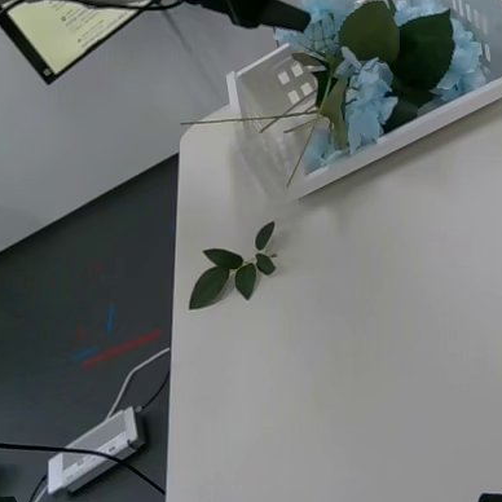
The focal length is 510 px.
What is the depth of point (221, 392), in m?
0.580
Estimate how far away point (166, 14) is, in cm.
232.8
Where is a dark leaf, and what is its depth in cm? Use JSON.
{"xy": [210, 285], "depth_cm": 69.7}
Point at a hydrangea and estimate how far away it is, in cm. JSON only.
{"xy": [326, 17], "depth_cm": 61.9}
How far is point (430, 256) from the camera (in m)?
0.552
